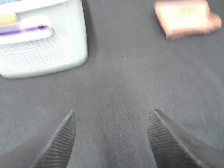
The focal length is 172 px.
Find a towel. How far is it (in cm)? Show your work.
Pixel: (187, 18)
Endpoints: (158, 20), (220, 18)
Span in the image = √((220 − 158)² + (20 − 18)²) = 62 px
Actual span ≈ 19.0 cm
Distance from the camera = focal length × actual span ÷ span in the image = 172 × 19.0 ÷ 62 = 52.7 cm
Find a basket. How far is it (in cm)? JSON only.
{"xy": [44, 42], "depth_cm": 36.7}
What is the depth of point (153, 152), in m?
0.112
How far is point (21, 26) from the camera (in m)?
0.322
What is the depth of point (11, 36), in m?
0.334
